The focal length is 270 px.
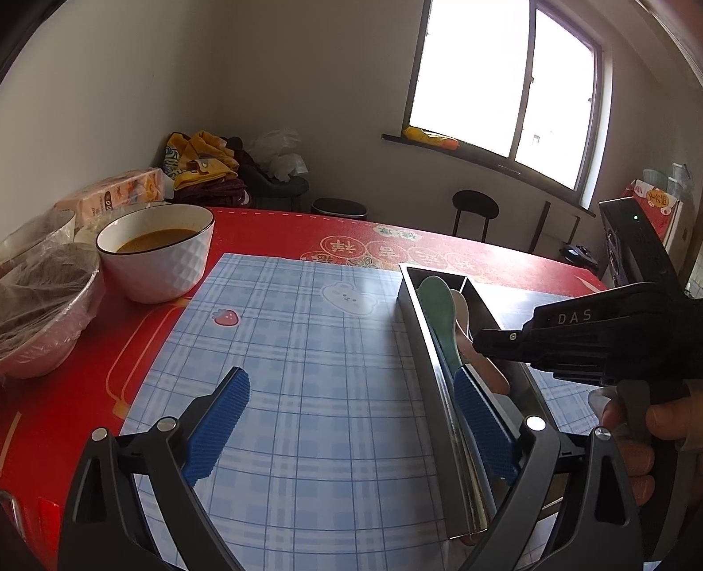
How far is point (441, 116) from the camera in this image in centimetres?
115.4

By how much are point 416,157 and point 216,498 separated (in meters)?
1.31

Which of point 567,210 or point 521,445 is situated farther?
point 567,210

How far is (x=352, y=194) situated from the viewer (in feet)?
3.95

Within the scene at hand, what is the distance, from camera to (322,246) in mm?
421

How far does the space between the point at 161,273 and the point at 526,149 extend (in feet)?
5.86

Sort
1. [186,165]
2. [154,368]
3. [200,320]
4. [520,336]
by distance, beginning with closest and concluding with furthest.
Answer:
[520,336]
[154,368]
[200,320]
[186,165]

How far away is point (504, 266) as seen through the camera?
49.9 centimetres

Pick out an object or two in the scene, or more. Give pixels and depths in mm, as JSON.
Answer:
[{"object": "red tablecloth", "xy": [285, 223], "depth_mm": 483}, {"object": "box", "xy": [433, 373], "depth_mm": 184}, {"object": "blue plaid mat", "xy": [307, 351], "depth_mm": 231}, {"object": "stool", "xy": [475, 209], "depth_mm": 1186}]

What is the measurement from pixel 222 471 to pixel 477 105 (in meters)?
1.65

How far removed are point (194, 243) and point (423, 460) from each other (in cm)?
27.0

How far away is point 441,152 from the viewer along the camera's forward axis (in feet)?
3.67

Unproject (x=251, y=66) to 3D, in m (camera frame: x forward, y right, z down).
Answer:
(0.852, -0.436, -0.970)

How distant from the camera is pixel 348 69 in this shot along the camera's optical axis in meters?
0.92

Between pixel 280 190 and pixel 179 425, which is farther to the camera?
pixel 280 190

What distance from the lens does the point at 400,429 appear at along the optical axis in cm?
17.8

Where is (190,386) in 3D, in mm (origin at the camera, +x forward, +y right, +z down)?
(174, -124, 77)

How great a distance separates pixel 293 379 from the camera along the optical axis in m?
0.20
